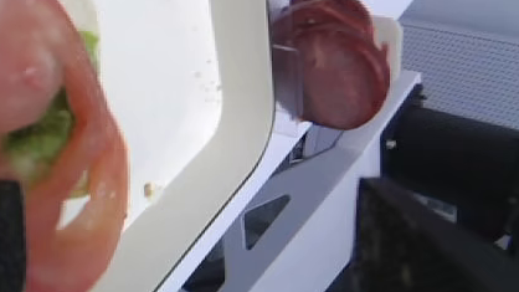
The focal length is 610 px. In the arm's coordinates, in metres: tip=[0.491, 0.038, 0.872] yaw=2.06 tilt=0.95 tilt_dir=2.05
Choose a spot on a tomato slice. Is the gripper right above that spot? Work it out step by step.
Tomato slice: pixel (13, 98)
Going straight down, the gripper lands at: (24, 155)
Gap right in the image ≈ -0.001 m
Gap up in the image ≈ 0.015 m
Image right, in the arm's axes = (cos(yaw), sin(yaw)) = (cos(2.06), sin(2.06)) = (-0.470, 0.883)
Image up, in the arm's axes = (-sin(yaw), cos(yaw)) = (-0.883, -0.470)
Move = gap right * image right + gap up * image up = -0.001 * (-0.470, 0.883) + 0.015 * (-0.883, -0.470) = (-0.013, -0.008) m
Target = tip + move = (0.491, 0.038) + (-0.013, -0.008) = (0.478, 0.030) m
Distance to move = sqrt((-0.013)^2 + (-0.008)^2) = 0.015 m
Lined up (within 0.02 m)? 0.015 < 0.02, so yes
